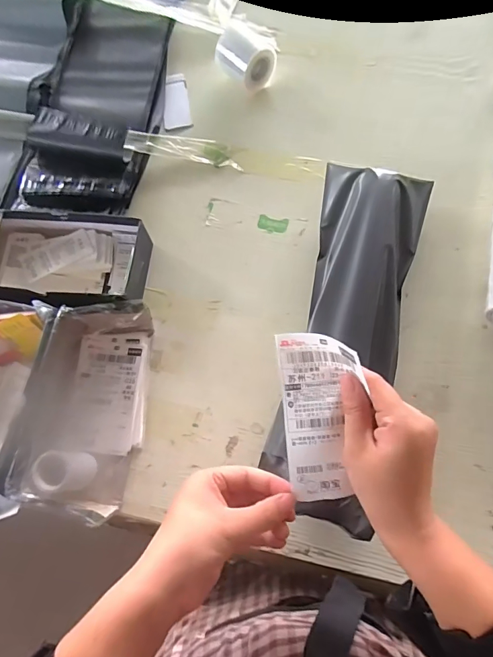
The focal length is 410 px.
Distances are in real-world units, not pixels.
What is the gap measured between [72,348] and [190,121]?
385 millimetres

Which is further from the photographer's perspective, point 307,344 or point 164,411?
point 164,411

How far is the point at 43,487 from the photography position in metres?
0.418

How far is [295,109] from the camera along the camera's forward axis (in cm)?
61.4

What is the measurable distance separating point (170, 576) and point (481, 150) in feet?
2.093

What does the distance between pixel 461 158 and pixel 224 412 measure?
47.7 centimetres

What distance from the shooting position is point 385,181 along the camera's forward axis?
1.606ft

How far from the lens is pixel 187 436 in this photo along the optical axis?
1.570 feet

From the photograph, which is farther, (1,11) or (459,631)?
(1,11)

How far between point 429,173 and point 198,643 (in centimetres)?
60.8

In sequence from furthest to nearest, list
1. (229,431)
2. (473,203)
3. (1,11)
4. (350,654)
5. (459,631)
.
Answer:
(1,11) → (473,203) → (229,431) → (350,654) → (459,631)

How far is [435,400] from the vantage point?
1.549 feet

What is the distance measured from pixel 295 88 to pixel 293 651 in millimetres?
687

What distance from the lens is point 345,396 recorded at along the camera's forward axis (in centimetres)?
31.3

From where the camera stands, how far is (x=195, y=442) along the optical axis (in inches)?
18.76

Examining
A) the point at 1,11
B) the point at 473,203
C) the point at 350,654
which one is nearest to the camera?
the point at 350,654

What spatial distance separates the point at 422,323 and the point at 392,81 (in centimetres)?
37.4

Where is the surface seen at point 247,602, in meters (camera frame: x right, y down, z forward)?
(0.001, 0.286, 0.427)

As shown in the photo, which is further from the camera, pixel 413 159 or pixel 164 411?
pixel 413 159

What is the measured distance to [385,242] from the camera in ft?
1.541

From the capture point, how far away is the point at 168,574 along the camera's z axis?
0.278m

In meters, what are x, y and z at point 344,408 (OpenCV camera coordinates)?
(0.075, 0.061, 0.313)

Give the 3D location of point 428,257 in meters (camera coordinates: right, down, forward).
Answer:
(0.235, -0.092, 0.530)
